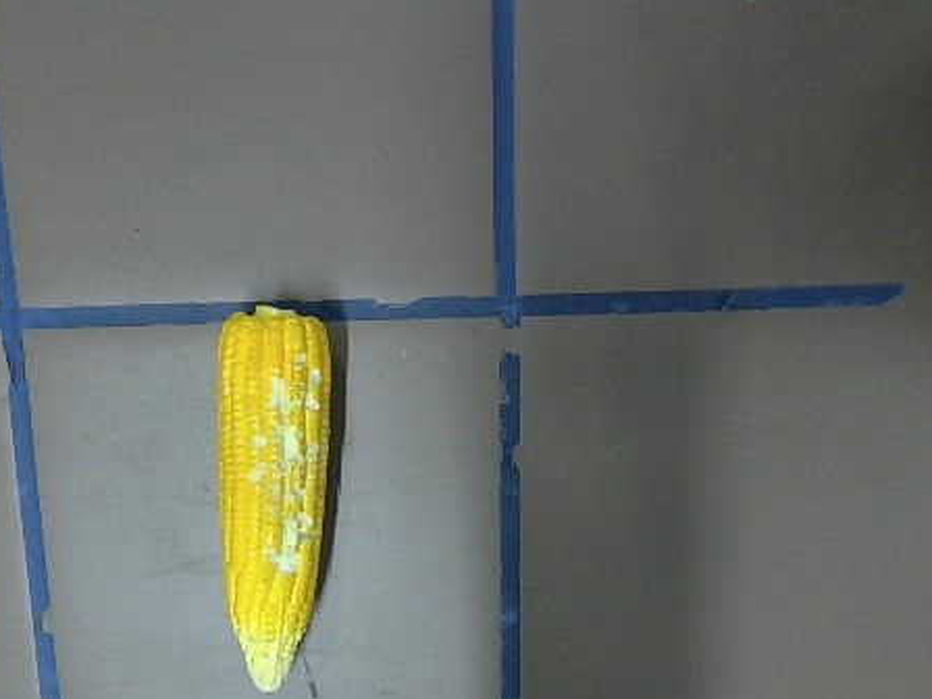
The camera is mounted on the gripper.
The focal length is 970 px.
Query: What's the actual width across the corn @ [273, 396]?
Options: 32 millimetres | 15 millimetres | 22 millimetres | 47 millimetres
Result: 47 millimetres
